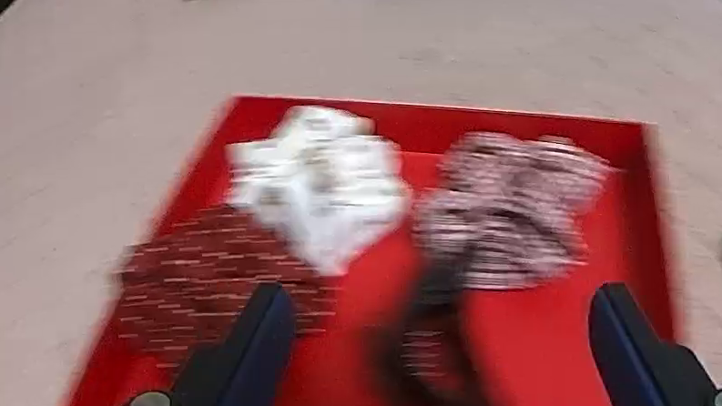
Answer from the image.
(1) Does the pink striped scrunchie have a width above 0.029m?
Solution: yes
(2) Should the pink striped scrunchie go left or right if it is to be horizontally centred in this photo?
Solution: left
